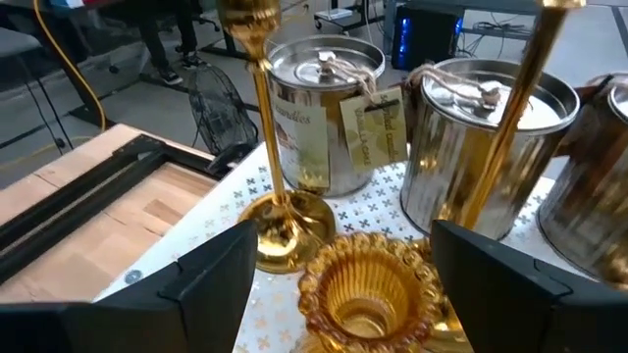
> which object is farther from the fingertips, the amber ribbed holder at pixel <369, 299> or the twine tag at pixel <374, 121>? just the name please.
the twine tag
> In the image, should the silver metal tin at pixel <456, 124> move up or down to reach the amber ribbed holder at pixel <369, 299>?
down
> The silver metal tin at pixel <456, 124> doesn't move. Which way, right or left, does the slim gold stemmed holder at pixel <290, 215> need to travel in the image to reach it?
right
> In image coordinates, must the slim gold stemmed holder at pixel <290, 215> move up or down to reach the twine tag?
up
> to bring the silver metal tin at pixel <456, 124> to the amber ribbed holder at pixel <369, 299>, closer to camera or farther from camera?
closer
